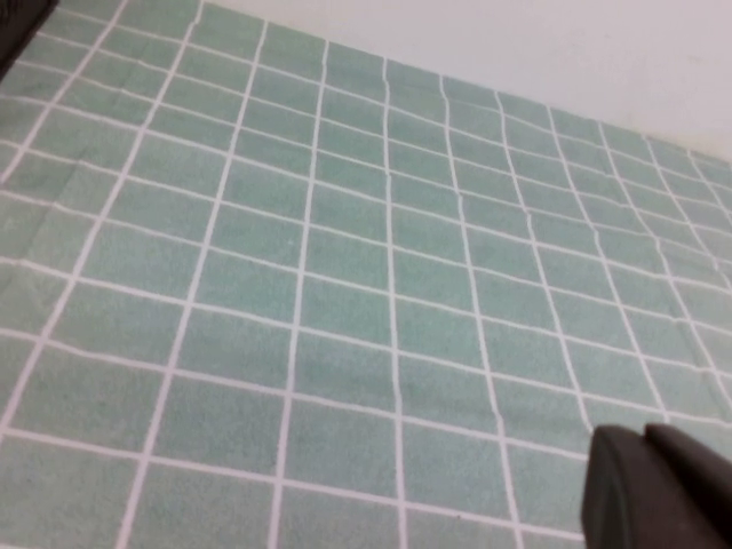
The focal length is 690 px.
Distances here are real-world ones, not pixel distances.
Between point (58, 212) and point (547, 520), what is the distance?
0.800 feet

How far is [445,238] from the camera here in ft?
1.283

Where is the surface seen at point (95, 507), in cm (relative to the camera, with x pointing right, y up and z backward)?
(-8.3, -7.1, -22.1)

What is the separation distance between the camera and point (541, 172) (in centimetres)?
48.7

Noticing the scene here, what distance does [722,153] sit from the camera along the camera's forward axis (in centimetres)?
60.8

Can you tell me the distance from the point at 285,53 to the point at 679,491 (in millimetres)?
447

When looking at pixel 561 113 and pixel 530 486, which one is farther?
pixel 561 113

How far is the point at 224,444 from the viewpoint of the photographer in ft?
0.826

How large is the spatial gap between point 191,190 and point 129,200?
33 mm

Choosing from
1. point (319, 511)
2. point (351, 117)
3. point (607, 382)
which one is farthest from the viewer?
point (351, 117)

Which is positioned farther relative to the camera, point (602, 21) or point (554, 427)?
point (602, 21)

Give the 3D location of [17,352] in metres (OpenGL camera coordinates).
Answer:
(-0.122, -0.025, -0.250)

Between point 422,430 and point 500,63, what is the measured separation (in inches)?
13.99

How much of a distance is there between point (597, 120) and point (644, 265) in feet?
0.613

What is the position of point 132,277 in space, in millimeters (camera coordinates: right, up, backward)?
(-95, 2, -293)

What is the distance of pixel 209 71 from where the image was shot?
437 millimetres

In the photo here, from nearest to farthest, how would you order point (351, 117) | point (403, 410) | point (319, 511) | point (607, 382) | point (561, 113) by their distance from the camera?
point (319, 511) → point (403, 410) → point (607, 382) → point (351, 117) → point (561, 113)

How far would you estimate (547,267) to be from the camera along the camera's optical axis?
1.326ft

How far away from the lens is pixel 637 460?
0.098 m

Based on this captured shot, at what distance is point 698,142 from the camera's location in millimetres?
598

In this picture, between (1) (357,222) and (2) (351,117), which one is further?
(2) (351,117)

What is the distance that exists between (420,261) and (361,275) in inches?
1.59

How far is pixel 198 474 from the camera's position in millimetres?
240
